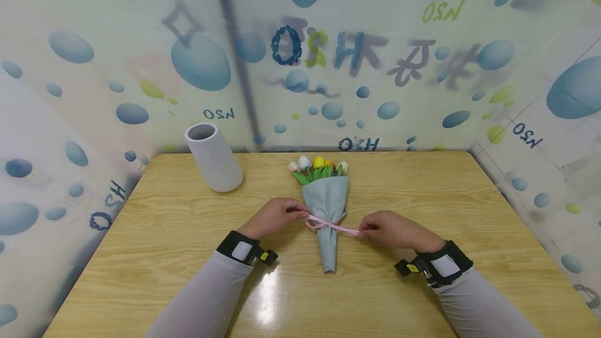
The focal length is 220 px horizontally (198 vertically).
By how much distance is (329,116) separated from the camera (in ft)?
2.043

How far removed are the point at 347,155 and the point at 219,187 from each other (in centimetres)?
39.6

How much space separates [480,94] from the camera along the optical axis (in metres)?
0.529

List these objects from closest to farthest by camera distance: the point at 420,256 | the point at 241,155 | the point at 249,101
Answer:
the point at 420,256, the point at 249,101, the point at 241,155

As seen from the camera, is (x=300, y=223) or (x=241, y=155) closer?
(x=300, y=223)

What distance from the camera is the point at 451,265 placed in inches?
13.98

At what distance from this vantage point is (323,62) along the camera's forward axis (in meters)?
0.505

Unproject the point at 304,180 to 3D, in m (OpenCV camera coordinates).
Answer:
(-0.001, 0.037, 0.593)

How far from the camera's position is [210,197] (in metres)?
0.588

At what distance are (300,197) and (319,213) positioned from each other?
0.302ft

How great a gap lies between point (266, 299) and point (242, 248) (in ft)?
5.023

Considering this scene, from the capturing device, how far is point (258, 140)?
2.216 ft

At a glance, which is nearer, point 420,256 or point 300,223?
point 420,256

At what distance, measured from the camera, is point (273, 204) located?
18.13 inches

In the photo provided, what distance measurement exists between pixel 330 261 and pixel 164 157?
59.4 cm

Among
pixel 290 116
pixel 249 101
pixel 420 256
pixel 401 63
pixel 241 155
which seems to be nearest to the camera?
pixel 420 256

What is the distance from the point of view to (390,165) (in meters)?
0.672

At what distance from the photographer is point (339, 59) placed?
0.494 metres

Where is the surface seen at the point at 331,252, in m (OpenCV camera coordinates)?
(0.054, 0.193, 0.464)

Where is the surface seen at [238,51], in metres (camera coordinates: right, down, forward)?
(-0.138, -0.270, 0.464)

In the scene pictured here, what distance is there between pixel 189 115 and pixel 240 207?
307 mm

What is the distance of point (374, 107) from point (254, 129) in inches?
13.29

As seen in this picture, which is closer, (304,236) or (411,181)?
(304,236)
